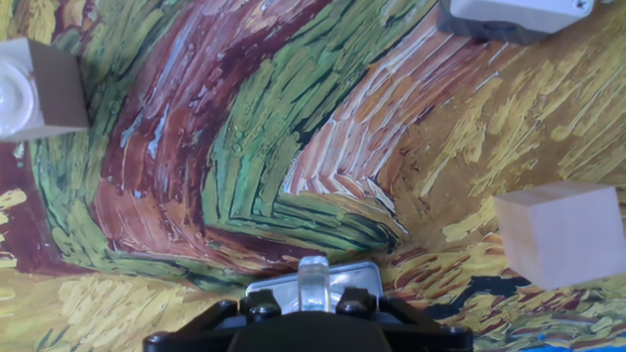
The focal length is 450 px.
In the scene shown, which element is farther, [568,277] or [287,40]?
[287,40]

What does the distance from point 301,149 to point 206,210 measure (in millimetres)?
90

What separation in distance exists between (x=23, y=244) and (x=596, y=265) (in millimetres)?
422

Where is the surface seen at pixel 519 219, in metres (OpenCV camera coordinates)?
(0.143, 0.030, 0.312)

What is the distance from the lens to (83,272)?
362 mm

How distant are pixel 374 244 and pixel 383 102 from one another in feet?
0.37

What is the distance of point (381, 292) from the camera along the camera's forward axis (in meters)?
0.35

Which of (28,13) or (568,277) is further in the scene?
(28,13)

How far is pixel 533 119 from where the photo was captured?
34.9 centimetres

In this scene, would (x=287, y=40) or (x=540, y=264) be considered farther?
(x=287, y=40)

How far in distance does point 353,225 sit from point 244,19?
7.17 inches

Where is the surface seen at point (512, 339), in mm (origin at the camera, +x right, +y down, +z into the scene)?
(159, 130, 359)

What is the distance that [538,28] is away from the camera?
303 mm

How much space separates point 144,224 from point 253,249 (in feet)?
0.29

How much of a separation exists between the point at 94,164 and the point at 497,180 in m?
0.32

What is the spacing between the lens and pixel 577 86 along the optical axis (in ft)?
1.14

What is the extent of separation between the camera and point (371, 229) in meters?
0.35

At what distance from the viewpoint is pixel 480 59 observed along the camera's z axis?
0.35m

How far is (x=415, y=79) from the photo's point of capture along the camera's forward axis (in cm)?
34.8

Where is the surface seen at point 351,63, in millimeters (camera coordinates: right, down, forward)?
(30, -87, 348)

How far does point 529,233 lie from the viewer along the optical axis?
0.30 m
